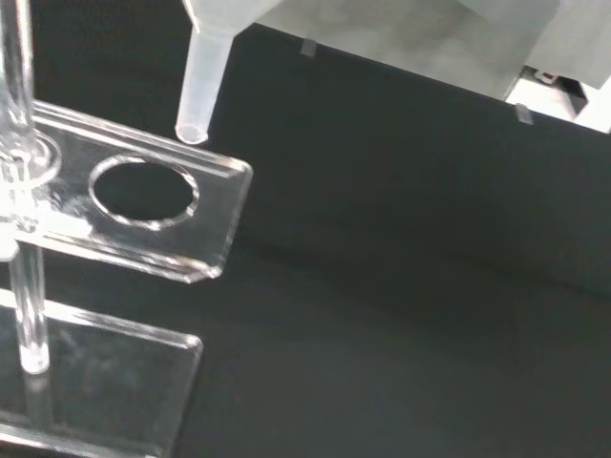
Prompt: Camera-to-point (466, 250) range? Answer in cm. Answer in JSON.
Response: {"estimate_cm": 58.4}

Prompt: Point (315, 52) is how far from the camera? Answer in cm. Answer in JSON.
Response: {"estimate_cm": 77.1}

Prompt: From the camera, how far is point (63, 234)? Answer in cm. Answer in JSON.
Response: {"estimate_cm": 24.0}

